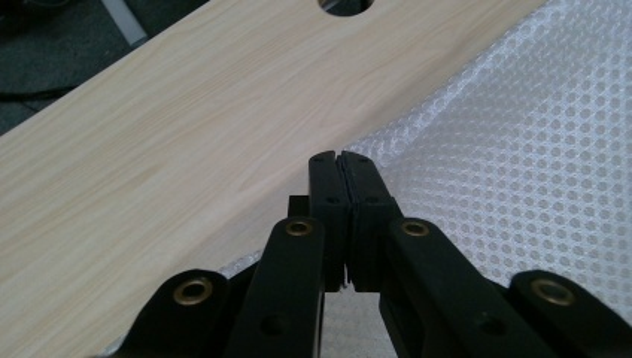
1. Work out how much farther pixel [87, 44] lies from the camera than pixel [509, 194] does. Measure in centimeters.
about 89.4 cm
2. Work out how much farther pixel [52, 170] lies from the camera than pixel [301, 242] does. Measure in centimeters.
about 17.1 cm
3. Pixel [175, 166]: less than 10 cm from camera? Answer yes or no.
no
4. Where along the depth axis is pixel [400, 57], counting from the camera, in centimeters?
about 24.5 cm
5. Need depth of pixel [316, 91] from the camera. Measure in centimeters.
about 24.2 cm
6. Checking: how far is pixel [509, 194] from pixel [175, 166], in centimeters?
about 22.3 cm
